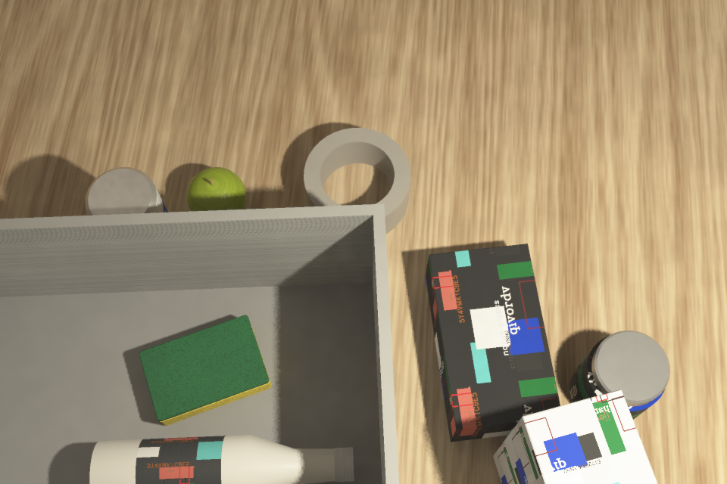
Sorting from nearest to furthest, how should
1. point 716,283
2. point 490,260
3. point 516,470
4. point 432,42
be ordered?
point 516,470 < point 490,260 < point 716,283 < point 432,42

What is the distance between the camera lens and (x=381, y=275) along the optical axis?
29.56 inches

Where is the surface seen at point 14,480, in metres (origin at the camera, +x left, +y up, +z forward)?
(0.328, -0.224, 0.853)

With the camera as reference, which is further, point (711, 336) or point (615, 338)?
point (711, 336)

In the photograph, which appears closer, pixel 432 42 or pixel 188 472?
pixel 188 472

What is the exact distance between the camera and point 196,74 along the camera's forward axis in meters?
1.028

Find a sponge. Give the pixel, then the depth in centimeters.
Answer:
[204,370], 86.4 centimeters

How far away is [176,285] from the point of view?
0.912 m

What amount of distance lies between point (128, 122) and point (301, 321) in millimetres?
305

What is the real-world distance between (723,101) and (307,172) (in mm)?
472

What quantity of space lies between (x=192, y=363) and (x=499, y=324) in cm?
29.3

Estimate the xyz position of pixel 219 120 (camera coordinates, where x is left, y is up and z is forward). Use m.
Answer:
(0.159, 0.134, 1.004)

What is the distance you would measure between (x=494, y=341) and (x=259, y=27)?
18.44 inches

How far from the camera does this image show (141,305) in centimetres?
91.8

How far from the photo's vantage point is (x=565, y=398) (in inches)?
34.70

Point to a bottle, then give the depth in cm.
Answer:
(216,462), 79.8 cm

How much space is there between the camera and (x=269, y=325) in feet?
2.984

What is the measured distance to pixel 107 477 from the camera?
79.5 cm

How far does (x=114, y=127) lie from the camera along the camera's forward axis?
39.45 inches
